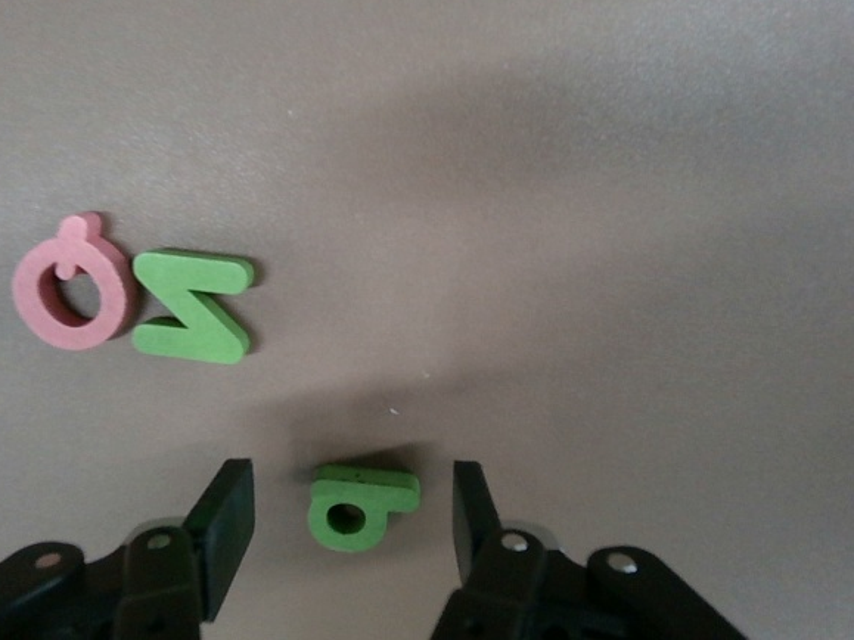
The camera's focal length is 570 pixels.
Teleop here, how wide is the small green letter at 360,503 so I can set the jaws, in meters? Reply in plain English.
The span of the small green letter at 360,503 from edge to edge is 0.029 m.
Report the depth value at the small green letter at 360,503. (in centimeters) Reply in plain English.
From where the picture was taken, the small green letter at 360,503 is about 16.9 cm away.
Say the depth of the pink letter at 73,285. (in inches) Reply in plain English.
The range from the camera to the pink letter at 73,285 is 6.6 in.
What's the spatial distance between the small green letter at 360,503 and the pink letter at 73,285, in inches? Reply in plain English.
A string stretched from the small green letter at 360,503 to the pink letter at 73,285 would measure 4.2 in.
